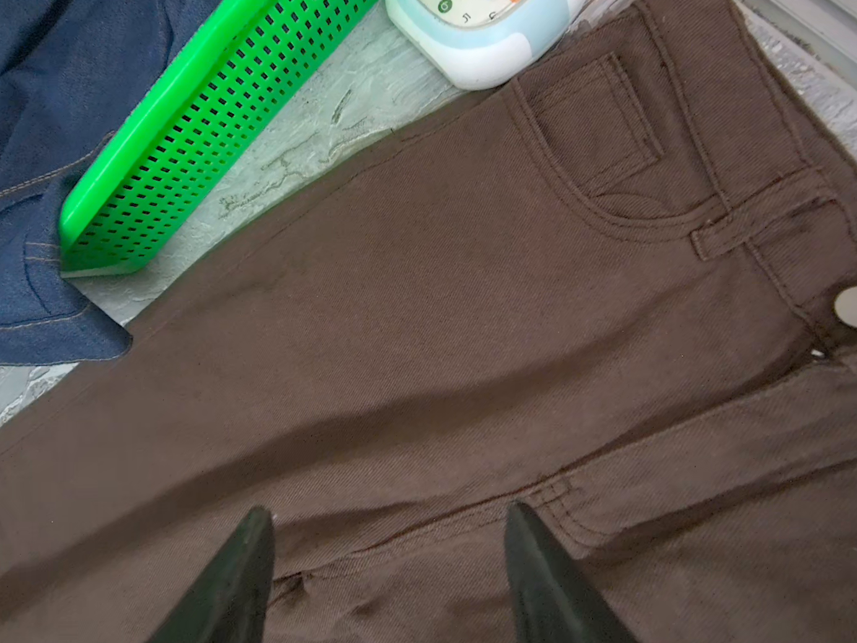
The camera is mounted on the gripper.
(1) From the camera's view, which way should the gripper move to reach the waistband near 778,132: left or right?
Solution: right
(2) If the image gets a direction arrow showing which way the gripper must move to reach the waistband near 778,132, does it point right or left?
Solution: right
